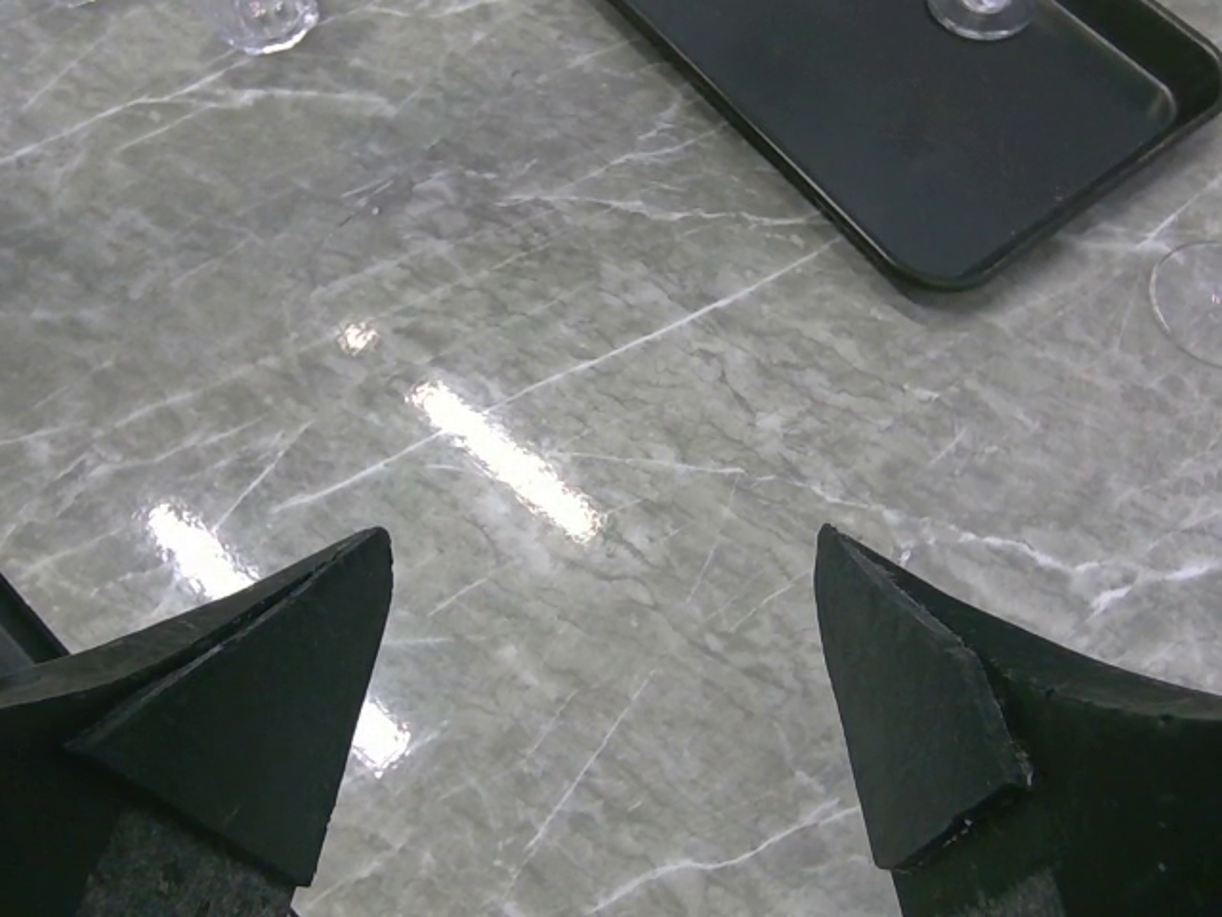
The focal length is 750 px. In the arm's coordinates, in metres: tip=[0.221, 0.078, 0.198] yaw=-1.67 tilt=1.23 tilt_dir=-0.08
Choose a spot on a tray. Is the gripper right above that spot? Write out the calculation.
Tray: pixel (948, 151)
Spot straight below the gripper: (634, 647)
Error right in the image ≈ 0.175 m
Error up in the image ≈ 0.270 m
Image right, in the arm's axes = (cos(yaw), sin(yaw)) = (cos(-1.67), sin(-1.67)) = (-0.099, -0.995)
Image up, in the arm's axes = (-sin(yaw), cos(yaw)) = (0.995, -0.099)
Move = error right * image right + error up * image up = 0.175 * (-0.099, -0.995) + 0.270 * (0.995, -0.099) = (0.251, -0.201) m
Goal = tip + move = (0.221, 0.078) + (0.251, -0.201) = (0.472, -0.123) m
Distance to move = sqrt(0.251^2 + (-0.201)^2) = 0.322 m
Lined up (within 0.02 m)? 0.322 >= 0.02, so no
